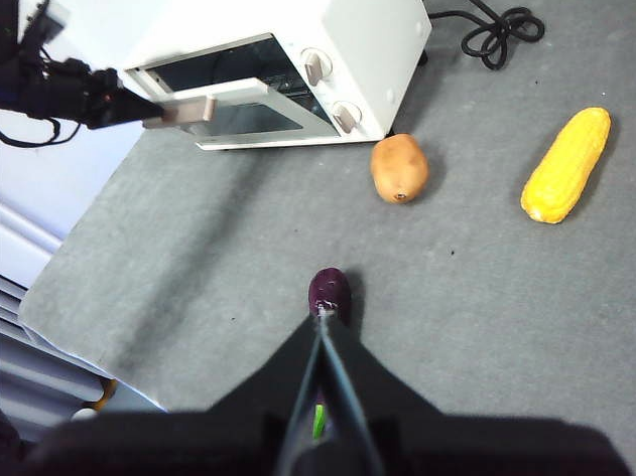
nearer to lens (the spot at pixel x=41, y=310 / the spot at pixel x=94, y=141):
spot at pixel x=41, y=310
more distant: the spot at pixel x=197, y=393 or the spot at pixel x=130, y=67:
spot at pixel x=130, y=67
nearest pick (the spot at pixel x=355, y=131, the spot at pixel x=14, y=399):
spot at pixel x=355, y=131
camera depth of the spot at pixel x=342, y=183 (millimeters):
598
